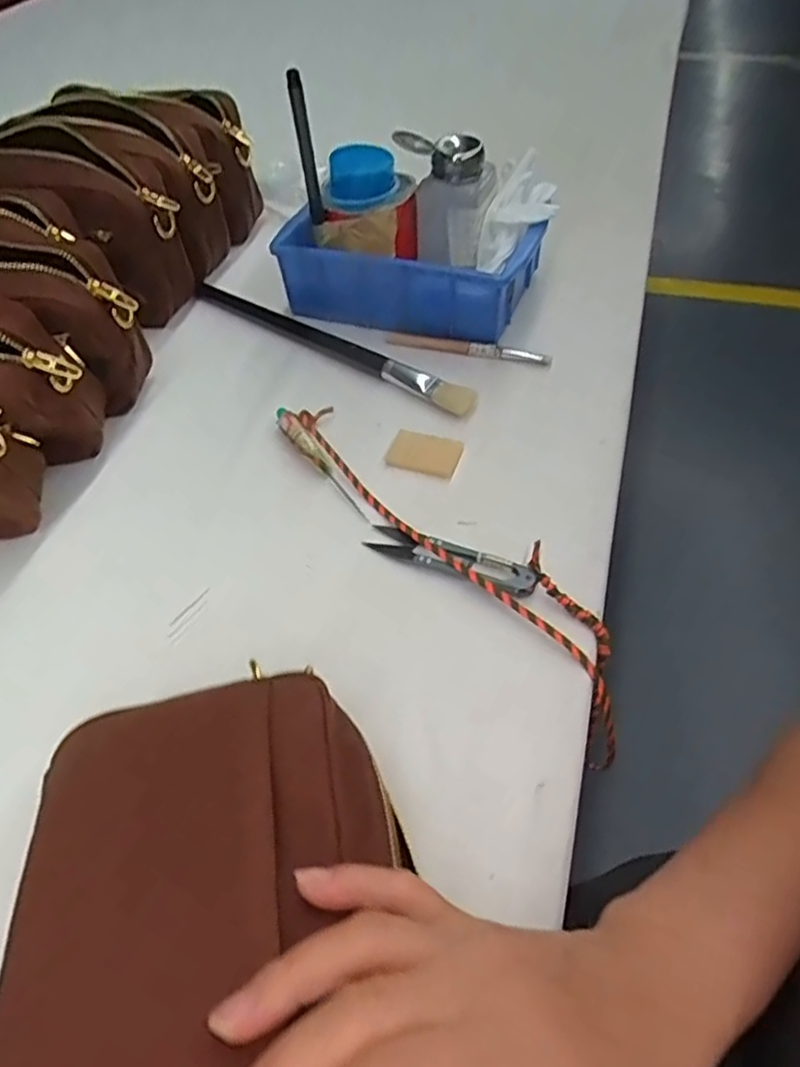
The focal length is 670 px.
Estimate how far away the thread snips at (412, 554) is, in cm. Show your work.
Opposite edges: (365, 541), (533, 591)
Physical span across the view ≈ 10.1 cm
Apparent span = √((533 − 365)² + (591 − 541)²) = 175 px
Depth = focal length × physical span ÷ apparent span = 670 × 10.1 ÷ 175 = 38.7 cm
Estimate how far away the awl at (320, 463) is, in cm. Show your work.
Opposite edges: (281, 407), (368, 523)
Physical span across the view ≈ 9.6 cm
Apparent span = √((368 − 281)² + (523 − 407)²) = 145 px
Depth = focal length × physical span ÷ apparent span = 670 × 9.6 ÷ 145 = 44.4 cm
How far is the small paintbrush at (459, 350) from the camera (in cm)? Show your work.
Opposite edges: (387, 337), (552, 360)
Physical span across the view ≈ 12.9 cm
Apparent span = √((552 − 387)² + (360 − 337)²) = 167 px
Depth = focal length × physical span ÷ apparent span = 670 × 12.9 ÷ 167 = 51.8 cm
